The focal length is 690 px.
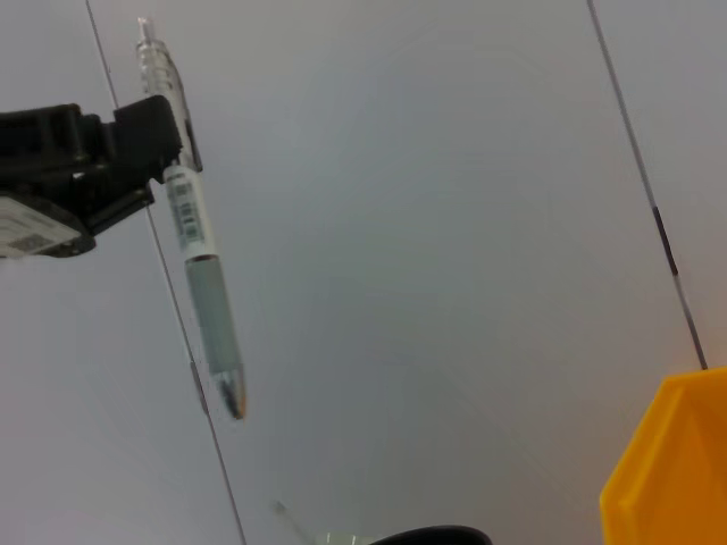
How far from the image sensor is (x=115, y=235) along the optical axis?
0.638m

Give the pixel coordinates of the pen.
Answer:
[199,256]

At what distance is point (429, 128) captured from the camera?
47.7cm

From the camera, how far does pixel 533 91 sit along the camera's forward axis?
0.444 m

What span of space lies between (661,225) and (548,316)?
8.9cm

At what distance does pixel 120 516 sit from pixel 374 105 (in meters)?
0.476

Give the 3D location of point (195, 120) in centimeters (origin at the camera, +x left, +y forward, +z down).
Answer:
(14.5, 57.4, -12.8)

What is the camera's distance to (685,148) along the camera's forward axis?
1.384 ft

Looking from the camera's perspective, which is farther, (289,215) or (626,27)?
(289,215)

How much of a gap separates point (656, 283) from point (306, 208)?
25.5 cm

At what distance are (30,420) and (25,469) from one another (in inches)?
2.36

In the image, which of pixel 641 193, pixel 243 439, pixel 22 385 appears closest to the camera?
pixel 641 193

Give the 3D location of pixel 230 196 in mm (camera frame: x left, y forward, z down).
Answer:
(116, 567, -64)

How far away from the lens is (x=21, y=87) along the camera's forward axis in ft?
2.228

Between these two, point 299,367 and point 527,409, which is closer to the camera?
point 527,409

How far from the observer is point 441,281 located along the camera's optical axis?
0.487m

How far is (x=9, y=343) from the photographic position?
740mm

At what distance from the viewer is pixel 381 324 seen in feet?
1.684
